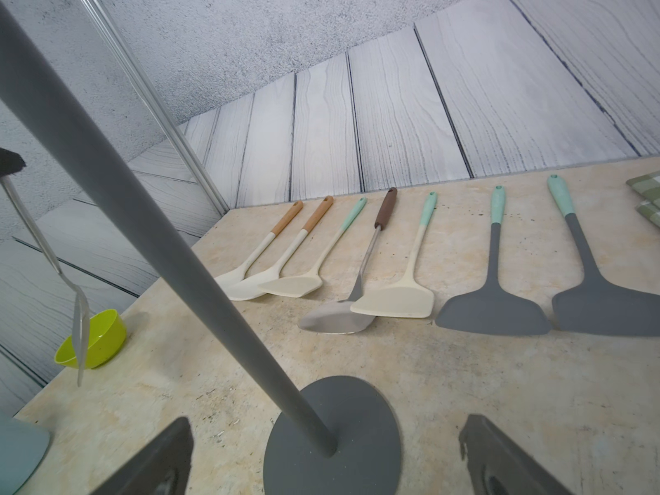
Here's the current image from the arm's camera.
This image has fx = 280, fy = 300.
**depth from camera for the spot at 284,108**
approx. 64.2 cm

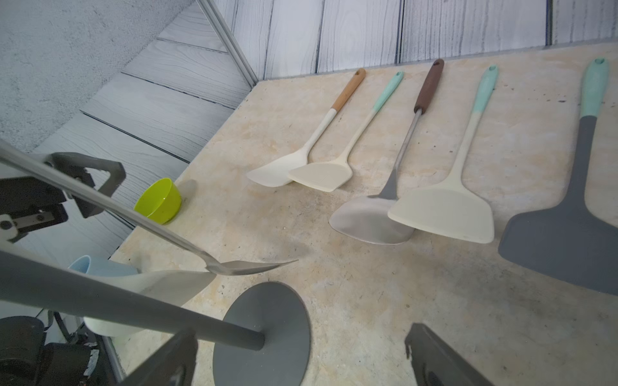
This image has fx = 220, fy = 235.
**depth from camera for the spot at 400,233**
approx. 24.5 cm

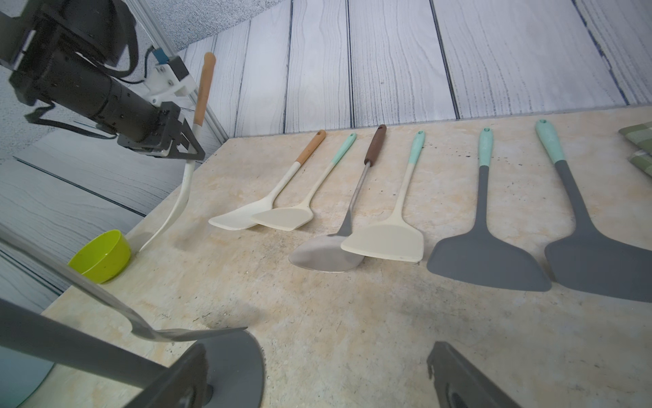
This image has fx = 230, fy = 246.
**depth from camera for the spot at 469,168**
approx. 34.7 cm

